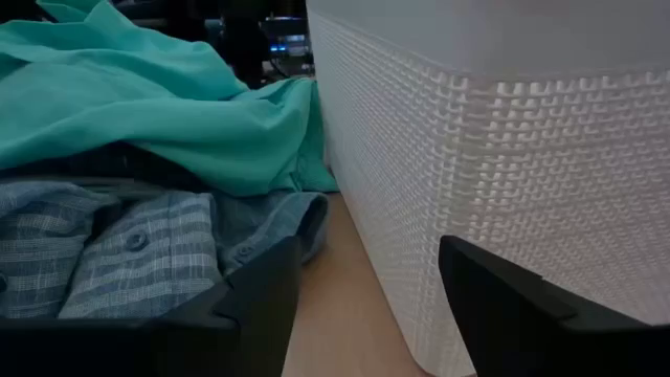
Q1. is the grey garment at (148, 266) more right than the gripper fingers
A1. no

Q2. The gripper must shift which way to line up with the cloth at (108, 83), left or right?
A2. left

Q3. After a 3 centimetres push forward along its pointing axis, is the end effector still shy of the grey garment at (148, 266)?
A3. yes

Q4. Along the approach axis only, how far from the fingertips to the cloth at (108, 83), in centimetres?
A4. 19.6 centimetres

Q5. In the end effector frame, what up/down move lines me up with the cloth at (108, 83), in centimetres?
A5. up 4.1 centimetres

